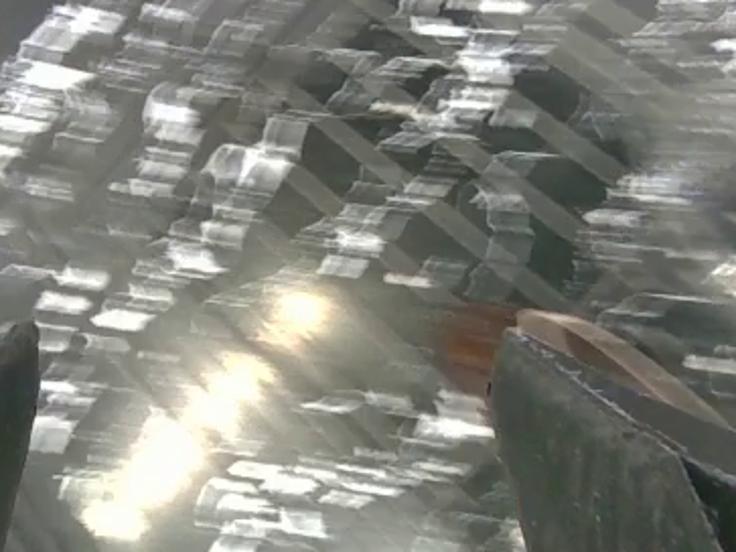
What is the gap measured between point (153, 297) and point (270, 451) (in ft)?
0.338

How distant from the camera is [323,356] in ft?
1.287

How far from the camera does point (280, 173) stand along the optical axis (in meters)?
0.415

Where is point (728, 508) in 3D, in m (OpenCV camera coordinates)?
(0.033, 0.021, 0.078)

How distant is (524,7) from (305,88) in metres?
0.118

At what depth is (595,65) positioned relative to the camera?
39.6cm

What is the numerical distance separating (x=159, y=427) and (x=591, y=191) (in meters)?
0.241

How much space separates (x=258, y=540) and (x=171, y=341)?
10.8cm

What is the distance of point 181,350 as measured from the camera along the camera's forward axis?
0.406m

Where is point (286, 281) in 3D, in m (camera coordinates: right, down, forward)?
(-0.042, 0.002, 0.403)

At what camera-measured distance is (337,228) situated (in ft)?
1.324

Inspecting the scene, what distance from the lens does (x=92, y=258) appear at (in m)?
0.425

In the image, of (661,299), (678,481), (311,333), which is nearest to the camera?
(678,481)

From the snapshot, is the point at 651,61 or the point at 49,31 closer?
the point at 651,61

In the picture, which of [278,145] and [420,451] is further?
[278,145]

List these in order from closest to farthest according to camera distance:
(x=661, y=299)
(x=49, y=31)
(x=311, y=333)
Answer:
(x=661, y=299), (x=311, y=333), (x=49, y=31)

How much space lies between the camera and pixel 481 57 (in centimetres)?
40.7

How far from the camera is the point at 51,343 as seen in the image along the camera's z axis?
0.420 metres

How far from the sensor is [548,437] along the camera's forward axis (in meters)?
0.124

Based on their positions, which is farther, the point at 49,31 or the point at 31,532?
the point at 49,31

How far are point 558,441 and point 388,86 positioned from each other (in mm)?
319

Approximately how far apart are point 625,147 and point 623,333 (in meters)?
0.088

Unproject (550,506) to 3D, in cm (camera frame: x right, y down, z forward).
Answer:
(2.7, 3.4, 12.4)
